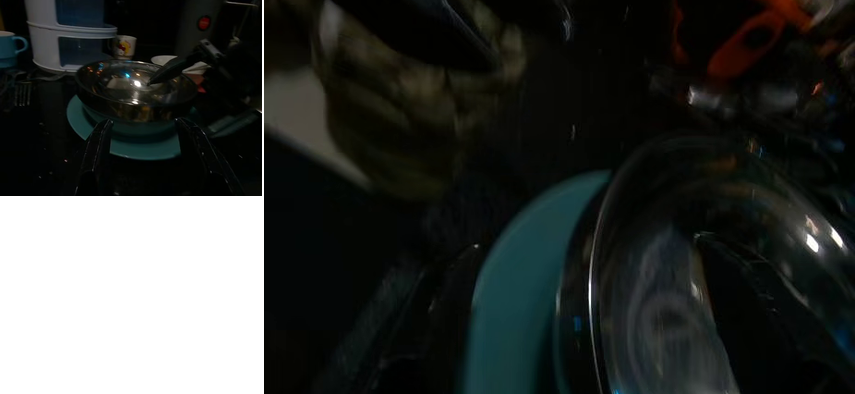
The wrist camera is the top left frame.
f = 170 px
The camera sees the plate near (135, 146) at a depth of 207 mm.
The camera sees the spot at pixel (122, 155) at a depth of 189 mm.
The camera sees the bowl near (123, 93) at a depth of 253 mm.
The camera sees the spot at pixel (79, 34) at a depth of 377 mm.
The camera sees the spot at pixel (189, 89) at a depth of 221 mm.
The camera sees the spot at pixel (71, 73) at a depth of 411 mm.
